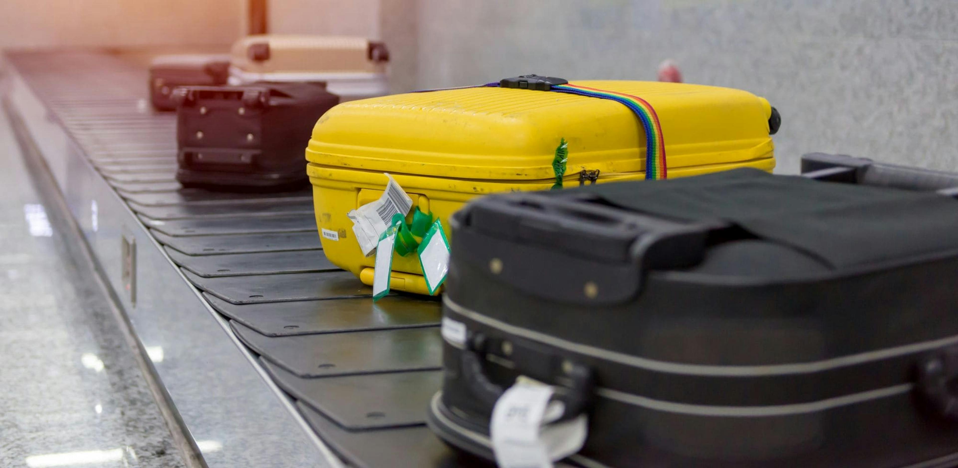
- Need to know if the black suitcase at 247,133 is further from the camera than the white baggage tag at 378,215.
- yes
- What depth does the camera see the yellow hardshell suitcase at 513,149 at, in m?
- 2.043 meters
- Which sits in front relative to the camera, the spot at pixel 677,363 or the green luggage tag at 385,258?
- the spot at pixel 677,363
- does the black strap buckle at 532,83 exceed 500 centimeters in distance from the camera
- no
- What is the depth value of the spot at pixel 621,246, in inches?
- 57.5 inches
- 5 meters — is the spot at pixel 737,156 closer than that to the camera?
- yes
